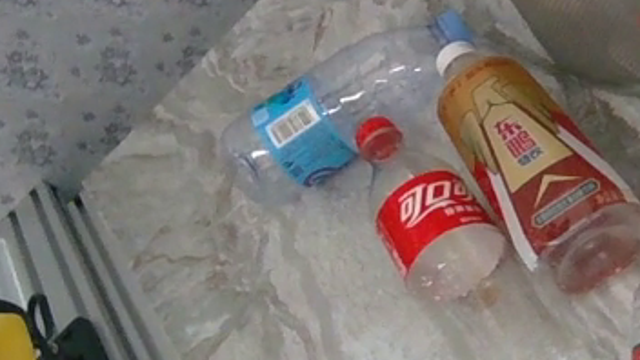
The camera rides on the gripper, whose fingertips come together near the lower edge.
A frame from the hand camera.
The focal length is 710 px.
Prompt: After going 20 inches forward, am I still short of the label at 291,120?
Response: no

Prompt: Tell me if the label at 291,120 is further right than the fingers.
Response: no

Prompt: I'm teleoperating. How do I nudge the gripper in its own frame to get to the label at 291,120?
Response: left 2.3 inches / down 6.6 inches / forward 14.3 inches

